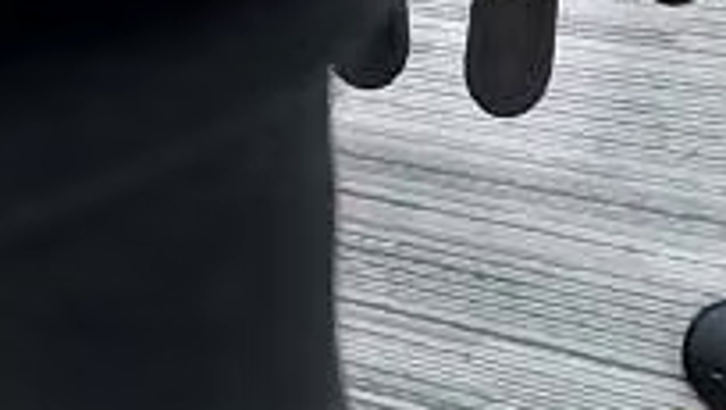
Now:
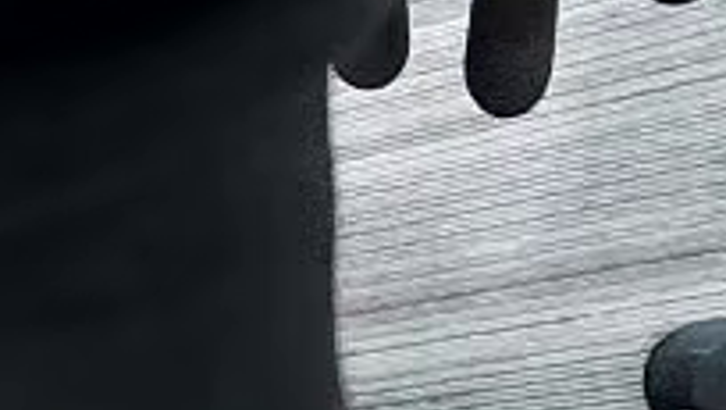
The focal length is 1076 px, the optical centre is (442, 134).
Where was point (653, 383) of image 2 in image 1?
[693, 337]
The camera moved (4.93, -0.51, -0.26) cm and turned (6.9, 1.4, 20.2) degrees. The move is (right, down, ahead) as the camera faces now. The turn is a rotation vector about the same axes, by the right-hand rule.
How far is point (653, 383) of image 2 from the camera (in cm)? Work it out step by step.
Same point in image 1: (693, 337)
Lens distortion: small
Corrected for the turn = (693, 337) rotated by (-6.9, -1.4, -20.2) degrees = (750, 373)
Parallax in x = 750 − 653 = 97 px
Pixels from centre = 750 − 442 = 308 px
Depth = (focal length × move right − pixels from centre × move ahead) / parallax = (1076 × 4.93 − 308 × (-0.26)) / 97 = (5304.68 − (-80.08)) / 97 = 5384.76 / 97 = 55.5 cm
